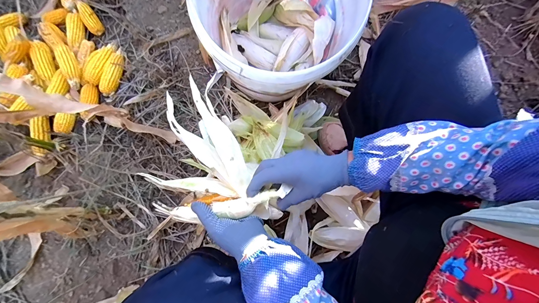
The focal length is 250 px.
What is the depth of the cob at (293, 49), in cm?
64.4
